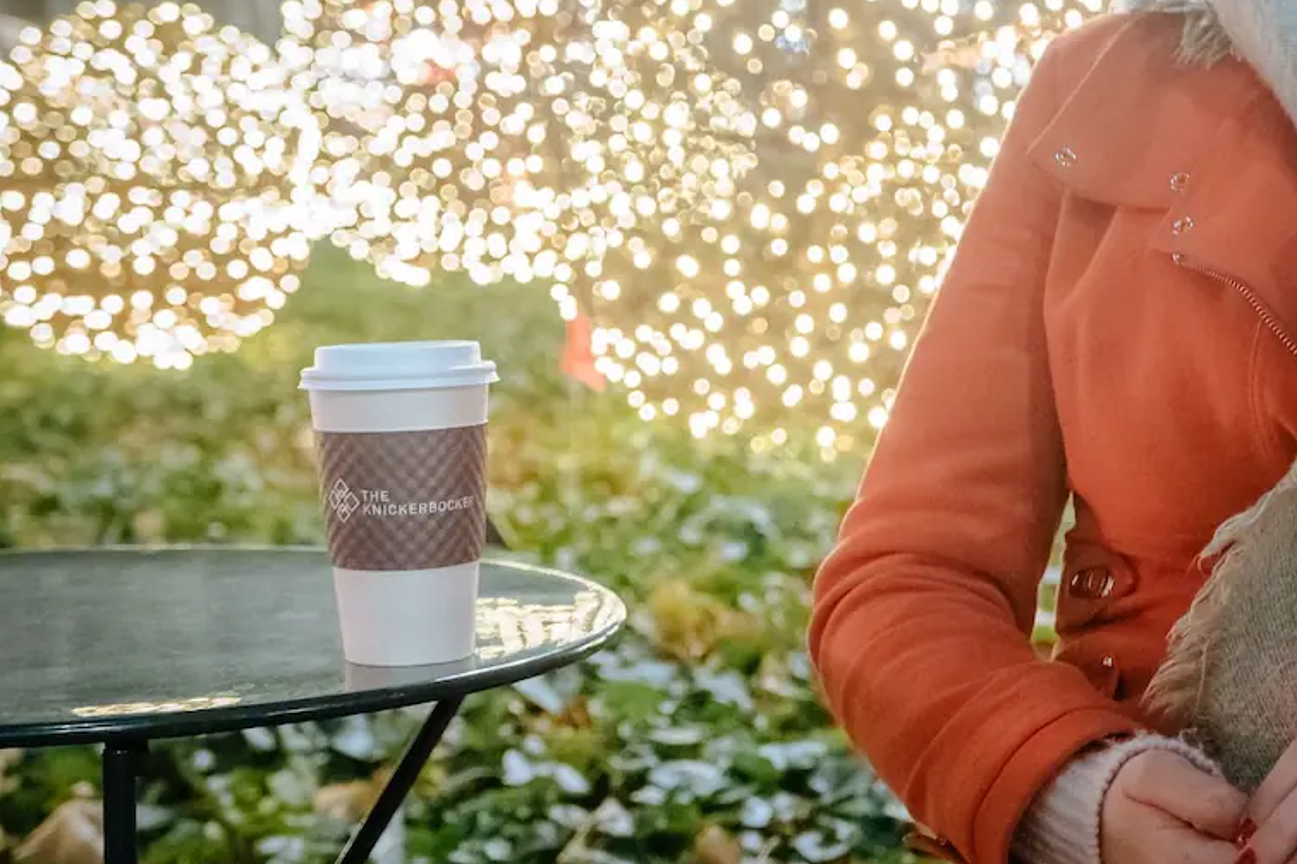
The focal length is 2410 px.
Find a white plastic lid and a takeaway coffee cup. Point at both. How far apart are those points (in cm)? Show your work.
White plastic lid: at (399, 366), depth: about 113.8 cm
Takeaway coffee cup: at (402, 495), depth: about 114.3 cm
Offset in the image plane: about 6.1 cm
Depth offset = 114.3 - 113.8 = 0.5 cm
Total distance = sqrt(offset in the image plane^2 + depth offset^2) = sqrt(6.1^2 + 0.5^2) = 6.1 cm
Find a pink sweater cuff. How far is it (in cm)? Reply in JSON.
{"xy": [1079, 823], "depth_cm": 114.1}
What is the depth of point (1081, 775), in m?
1.149
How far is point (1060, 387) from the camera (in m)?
1.274
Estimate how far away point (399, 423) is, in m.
1.134
